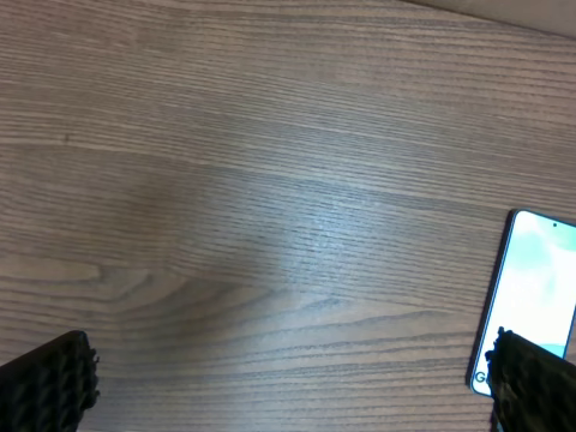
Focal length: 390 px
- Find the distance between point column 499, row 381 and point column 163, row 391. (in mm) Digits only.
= 270
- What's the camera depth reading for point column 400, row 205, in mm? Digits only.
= 325
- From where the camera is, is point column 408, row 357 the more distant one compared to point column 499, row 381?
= yes
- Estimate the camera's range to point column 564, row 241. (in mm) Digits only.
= 332
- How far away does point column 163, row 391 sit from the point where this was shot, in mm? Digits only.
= 296
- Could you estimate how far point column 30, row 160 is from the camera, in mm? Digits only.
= 290
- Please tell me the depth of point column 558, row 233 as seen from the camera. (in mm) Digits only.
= 332
